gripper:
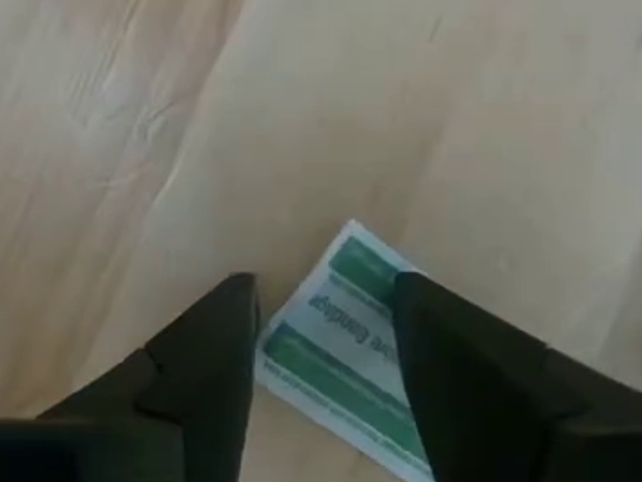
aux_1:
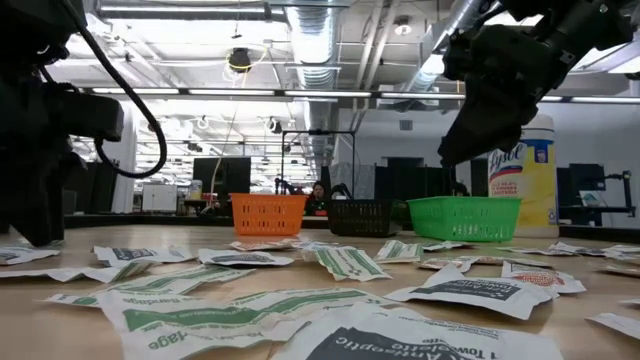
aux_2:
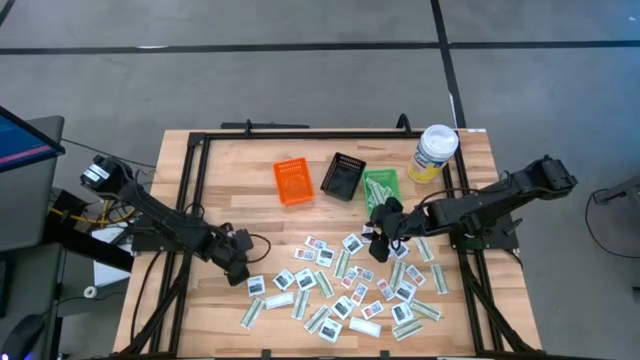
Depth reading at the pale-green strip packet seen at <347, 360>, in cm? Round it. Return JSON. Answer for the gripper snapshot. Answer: {"value_cm": 10}
